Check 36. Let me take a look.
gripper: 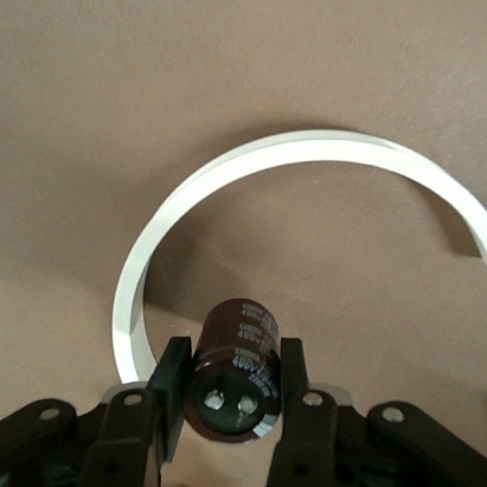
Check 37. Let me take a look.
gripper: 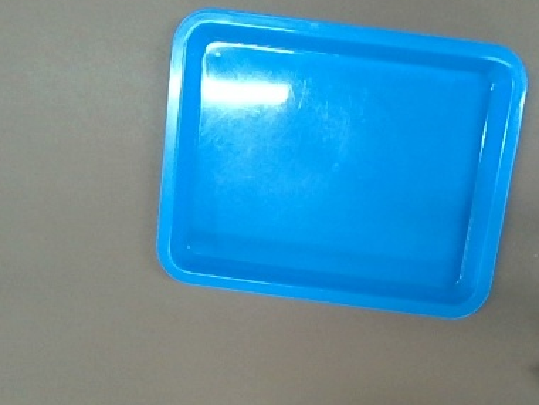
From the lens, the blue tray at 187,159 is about 0.546 m away.
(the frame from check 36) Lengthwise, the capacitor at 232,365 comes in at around 0.050 m.
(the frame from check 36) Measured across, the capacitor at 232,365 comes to 0.026 m.
